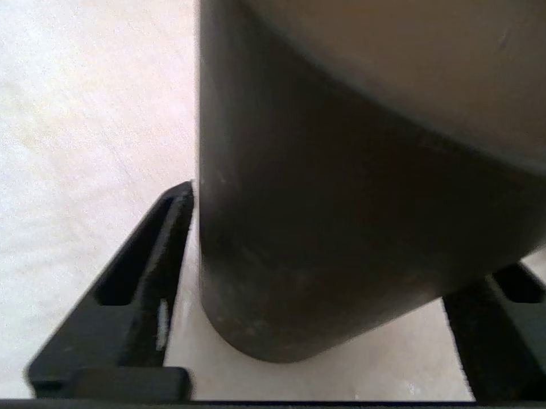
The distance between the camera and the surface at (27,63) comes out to 201 millimeters.
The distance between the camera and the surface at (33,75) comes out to 196 millimeters.
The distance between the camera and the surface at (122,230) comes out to 154 millimeters.
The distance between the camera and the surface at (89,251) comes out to 145 millimeters.
